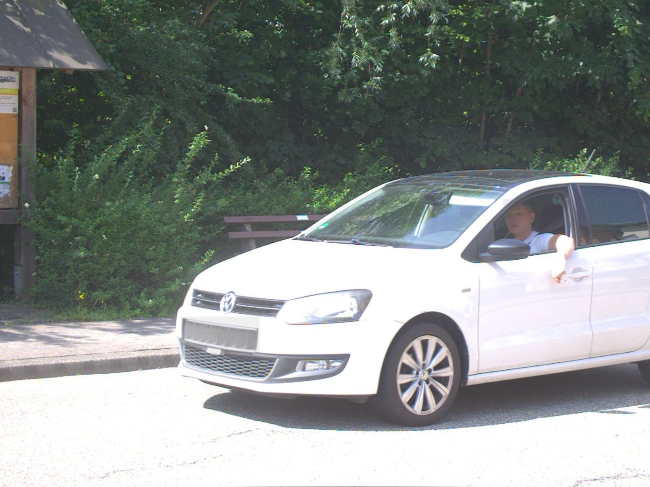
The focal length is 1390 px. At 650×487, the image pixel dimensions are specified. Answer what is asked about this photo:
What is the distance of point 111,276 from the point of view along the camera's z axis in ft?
38.2

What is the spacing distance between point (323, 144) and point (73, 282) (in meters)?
7.61

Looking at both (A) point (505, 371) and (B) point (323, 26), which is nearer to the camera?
(A) point (505, 371)

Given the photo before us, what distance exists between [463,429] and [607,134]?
11.1 metres

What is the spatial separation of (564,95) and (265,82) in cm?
433

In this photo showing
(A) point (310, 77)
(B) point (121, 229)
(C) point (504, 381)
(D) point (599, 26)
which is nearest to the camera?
(C) point (504, 381)

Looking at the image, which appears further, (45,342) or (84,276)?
(84,276)

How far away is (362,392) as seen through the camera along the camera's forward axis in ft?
25.4

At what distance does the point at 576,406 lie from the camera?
877cm

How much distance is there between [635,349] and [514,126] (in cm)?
1034

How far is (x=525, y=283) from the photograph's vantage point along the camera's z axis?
8157 millimetres

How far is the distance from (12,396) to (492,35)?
10363mm

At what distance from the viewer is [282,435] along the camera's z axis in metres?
7.55

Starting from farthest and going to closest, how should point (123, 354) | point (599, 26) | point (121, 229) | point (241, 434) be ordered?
1. point (599, 26)
2. point (121, 229)
3. point (123, 354)
4. point (241, 434)

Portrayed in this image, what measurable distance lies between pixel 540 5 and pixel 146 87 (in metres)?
4.80

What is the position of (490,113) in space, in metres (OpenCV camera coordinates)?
(2.20, -1.71, 18.45)

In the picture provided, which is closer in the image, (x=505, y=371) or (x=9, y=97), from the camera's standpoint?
(x=505, y=371)

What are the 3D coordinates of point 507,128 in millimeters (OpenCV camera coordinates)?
(2581, -1624, 19678)

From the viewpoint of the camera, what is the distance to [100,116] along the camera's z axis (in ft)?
54.5

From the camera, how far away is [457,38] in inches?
676

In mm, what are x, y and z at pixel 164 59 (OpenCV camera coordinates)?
(-1782, -2031, 15451)

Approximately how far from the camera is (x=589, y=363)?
8537 millimetres

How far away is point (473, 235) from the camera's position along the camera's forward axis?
9.98m
